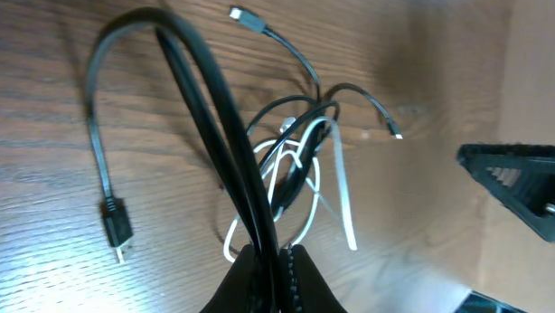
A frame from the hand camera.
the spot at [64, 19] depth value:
15.4 cm.
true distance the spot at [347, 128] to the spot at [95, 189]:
25.2 cm.
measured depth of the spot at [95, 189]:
17.4 cm.
